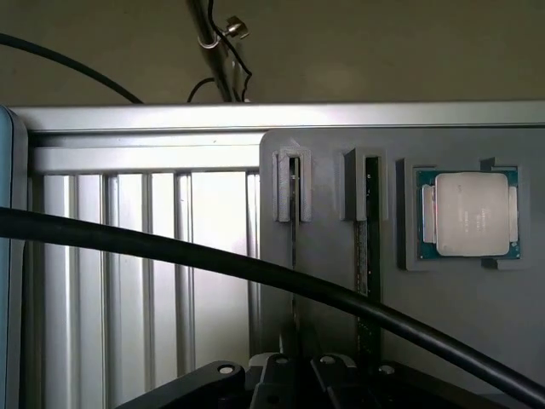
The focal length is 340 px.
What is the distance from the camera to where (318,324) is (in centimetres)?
17.3

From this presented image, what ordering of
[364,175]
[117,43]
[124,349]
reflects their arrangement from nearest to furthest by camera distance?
[364,175], [124,349], [117,43]

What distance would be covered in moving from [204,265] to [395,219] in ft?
0.382

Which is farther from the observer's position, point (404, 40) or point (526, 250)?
point (404, 40)

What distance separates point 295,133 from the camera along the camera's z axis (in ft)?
0.586

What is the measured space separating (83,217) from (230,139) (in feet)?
0.303

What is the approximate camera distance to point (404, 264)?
17.0 centimetres

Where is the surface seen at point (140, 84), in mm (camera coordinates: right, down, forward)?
(-416, -391, 1053)

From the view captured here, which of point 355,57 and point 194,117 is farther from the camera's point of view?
point 355,57

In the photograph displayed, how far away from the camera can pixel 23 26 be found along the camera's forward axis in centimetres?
105.8

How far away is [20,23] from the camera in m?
1.058

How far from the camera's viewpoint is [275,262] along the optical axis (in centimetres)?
17.3

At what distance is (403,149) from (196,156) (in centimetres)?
11.2

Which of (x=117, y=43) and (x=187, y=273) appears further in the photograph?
(x=117, y=43)

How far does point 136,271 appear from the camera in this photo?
185 mm

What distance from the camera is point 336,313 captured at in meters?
0.174

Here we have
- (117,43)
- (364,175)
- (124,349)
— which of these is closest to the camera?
(364,175)

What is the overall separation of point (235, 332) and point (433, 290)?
0.358ft

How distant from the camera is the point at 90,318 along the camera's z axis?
0.182 meters

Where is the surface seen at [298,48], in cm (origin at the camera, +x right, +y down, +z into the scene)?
(8.6, -51.5, 107.2)

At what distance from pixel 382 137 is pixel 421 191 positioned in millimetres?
36

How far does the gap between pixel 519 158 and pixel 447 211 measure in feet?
0.190

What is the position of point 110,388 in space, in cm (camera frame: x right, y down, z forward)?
(-8.8, 9.8, 18.1)
